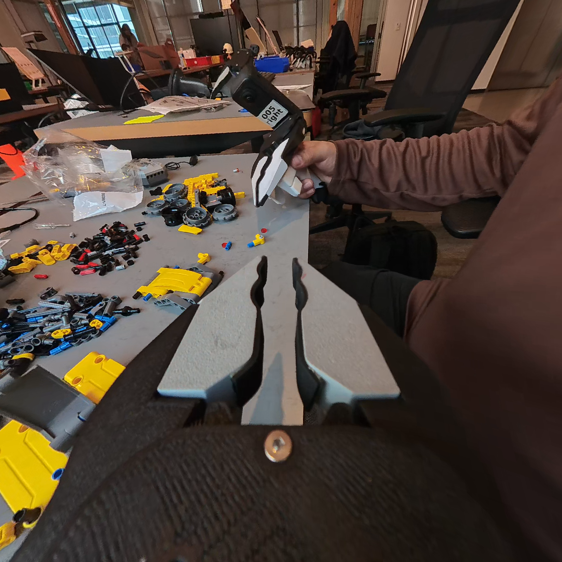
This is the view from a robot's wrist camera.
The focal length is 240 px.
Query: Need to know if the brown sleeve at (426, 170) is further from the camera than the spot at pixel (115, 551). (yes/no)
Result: yes
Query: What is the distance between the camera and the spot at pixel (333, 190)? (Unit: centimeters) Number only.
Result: 39.9
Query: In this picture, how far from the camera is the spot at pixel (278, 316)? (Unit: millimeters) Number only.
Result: 226
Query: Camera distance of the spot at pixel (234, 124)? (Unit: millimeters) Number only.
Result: 575
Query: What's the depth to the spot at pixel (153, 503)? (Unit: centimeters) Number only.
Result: 4.2
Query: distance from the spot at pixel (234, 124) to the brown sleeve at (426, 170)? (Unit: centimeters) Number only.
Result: 45.1
